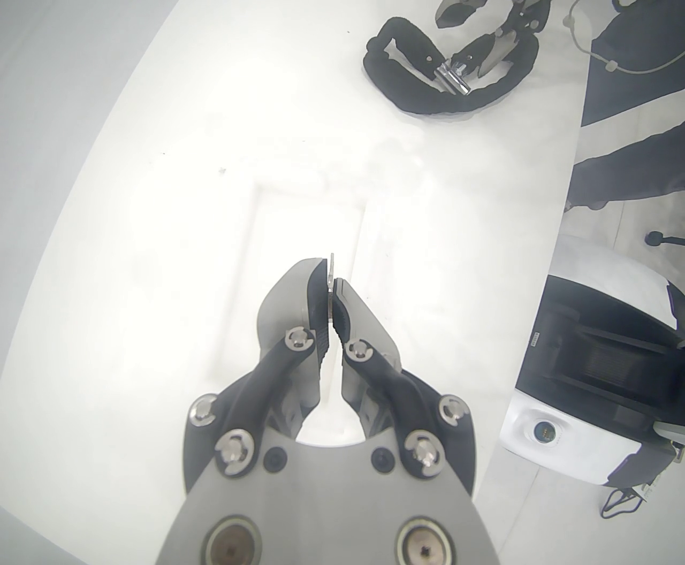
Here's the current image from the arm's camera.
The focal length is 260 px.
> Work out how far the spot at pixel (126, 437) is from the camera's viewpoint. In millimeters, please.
281 millimetres.
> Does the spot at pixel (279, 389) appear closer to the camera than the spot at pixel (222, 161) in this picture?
Yes.
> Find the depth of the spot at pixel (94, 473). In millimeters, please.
277 millimetres.
